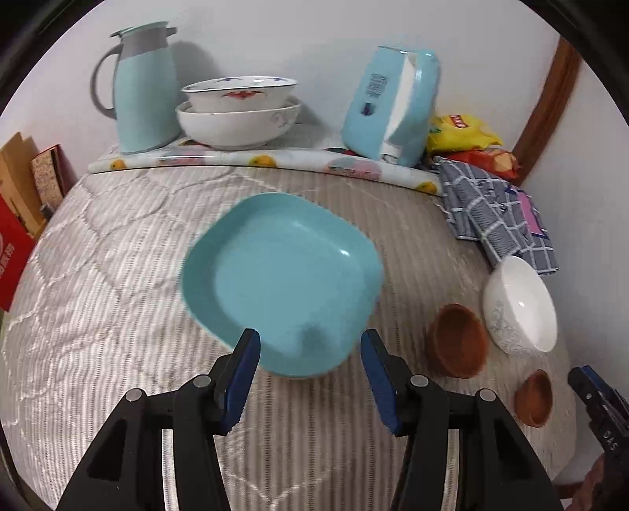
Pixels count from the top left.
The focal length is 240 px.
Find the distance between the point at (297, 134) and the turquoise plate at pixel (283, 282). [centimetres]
around 31.7 cm
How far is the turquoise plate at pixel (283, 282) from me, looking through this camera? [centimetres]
around 20.2 cm
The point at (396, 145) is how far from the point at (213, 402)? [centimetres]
around 36.4 cm
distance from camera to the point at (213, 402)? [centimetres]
around 6.8 cm
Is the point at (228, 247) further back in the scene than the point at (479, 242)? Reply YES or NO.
NO
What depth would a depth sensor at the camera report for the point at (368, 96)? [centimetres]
around 28.2 cm
